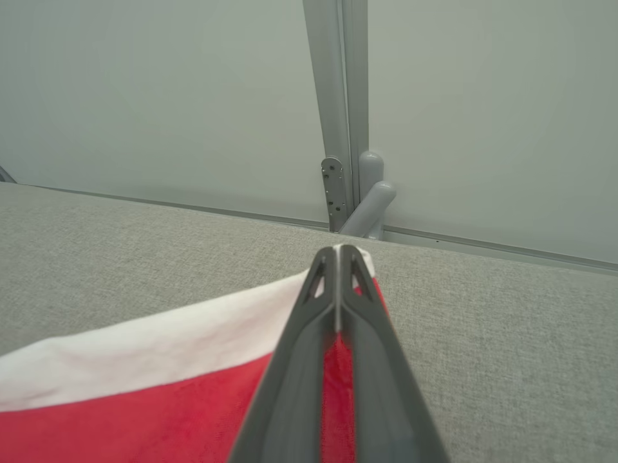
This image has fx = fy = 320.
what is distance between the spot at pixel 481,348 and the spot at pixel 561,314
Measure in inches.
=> 2.4 in
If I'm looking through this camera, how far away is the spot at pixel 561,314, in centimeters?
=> 18.0 cm
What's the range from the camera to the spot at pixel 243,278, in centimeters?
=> 22.4 cm
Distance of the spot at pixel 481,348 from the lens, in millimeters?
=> 169 mm
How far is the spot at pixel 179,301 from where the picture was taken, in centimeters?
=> 21.2 cm
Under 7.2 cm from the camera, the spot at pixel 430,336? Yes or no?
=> no
